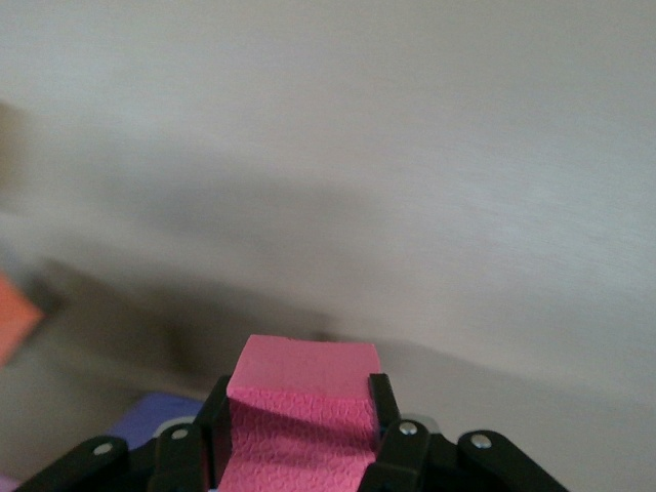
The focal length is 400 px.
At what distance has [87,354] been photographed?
0.256 metres

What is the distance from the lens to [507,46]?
211 mm

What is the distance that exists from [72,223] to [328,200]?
0.165 metres

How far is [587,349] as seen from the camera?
223mm

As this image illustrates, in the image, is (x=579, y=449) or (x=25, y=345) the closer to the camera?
(x=579, y=449)

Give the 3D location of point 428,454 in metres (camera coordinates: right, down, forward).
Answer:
(0.027, 0.056, 0.106)

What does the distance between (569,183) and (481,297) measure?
0.078 meters

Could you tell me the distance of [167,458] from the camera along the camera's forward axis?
10.0cm

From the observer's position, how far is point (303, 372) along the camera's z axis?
15.4 cm

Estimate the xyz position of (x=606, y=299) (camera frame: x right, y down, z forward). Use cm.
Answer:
(15.4, 2.9, 21.9)

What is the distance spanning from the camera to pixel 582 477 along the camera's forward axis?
9.10 inches

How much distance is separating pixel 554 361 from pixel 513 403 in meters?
0.034

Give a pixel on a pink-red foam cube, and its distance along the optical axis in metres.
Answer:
(303,420), 0.138 metres

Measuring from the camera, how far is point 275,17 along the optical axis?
0.222 meters

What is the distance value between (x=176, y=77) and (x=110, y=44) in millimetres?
46

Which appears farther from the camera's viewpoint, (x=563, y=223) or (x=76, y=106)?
(x=76, y=106)

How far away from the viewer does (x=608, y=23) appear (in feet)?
0.670
